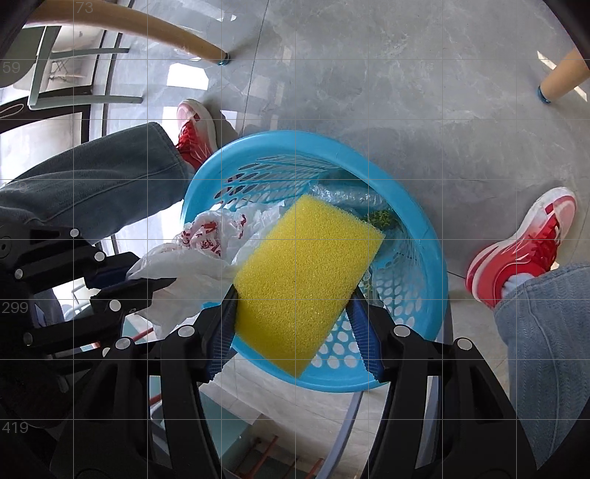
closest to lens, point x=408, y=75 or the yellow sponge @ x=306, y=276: The yellow sponge @ x=306, y=276
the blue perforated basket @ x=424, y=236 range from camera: 117 mm
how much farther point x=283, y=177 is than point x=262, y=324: 191 mm
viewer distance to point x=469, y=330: 342 mm
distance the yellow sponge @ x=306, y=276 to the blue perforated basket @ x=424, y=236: 73 mm
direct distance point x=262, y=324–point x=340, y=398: 720 mm
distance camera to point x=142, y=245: 868 mm
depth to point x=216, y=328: 80 mm
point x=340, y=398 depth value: 588 mm
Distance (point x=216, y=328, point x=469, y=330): 510 mm
